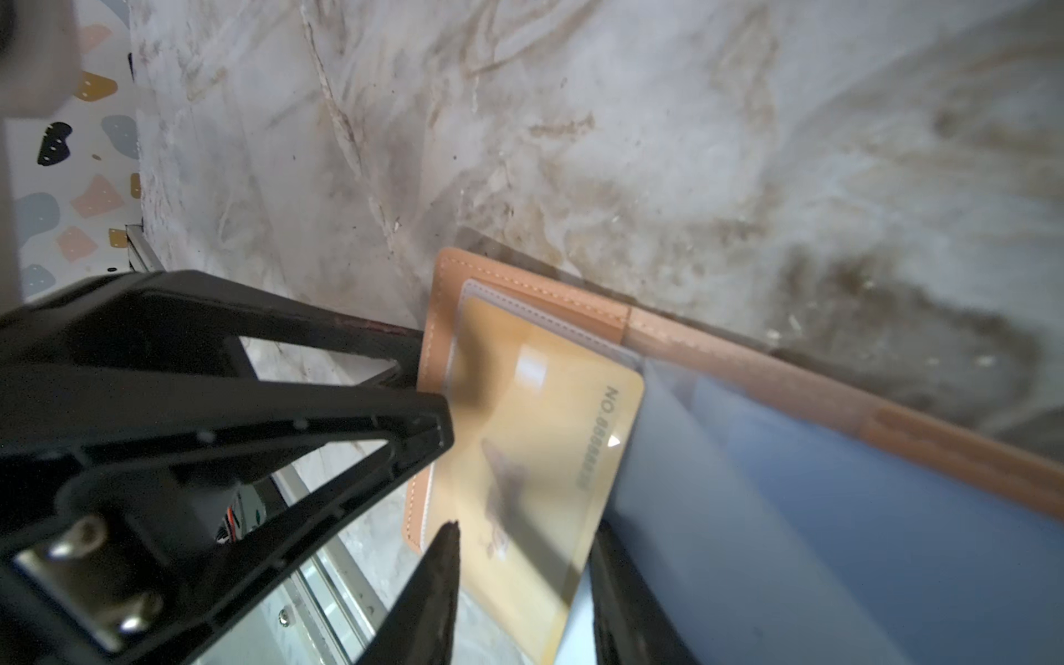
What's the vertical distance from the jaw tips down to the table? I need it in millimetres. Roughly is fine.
approximately 16 mm
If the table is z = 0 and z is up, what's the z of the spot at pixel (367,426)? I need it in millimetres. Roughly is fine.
approximately 40 mm
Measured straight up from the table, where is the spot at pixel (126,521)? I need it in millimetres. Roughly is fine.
approximately 77 mm
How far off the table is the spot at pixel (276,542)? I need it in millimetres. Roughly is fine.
approximately 55 mm
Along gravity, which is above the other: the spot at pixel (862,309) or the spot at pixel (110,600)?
the spot at pixel (110,600)
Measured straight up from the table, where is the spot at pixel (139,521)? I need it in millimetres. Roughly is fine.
approximately 75 mm
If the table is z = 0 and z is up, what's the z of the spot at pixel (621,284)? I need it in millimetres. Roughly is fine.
approximately 0 mm
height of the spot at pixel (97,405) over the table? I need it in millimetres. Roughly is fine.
approximately 78 mm
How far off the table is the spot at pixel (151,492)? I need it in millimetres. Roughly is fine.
approximately 73 mm
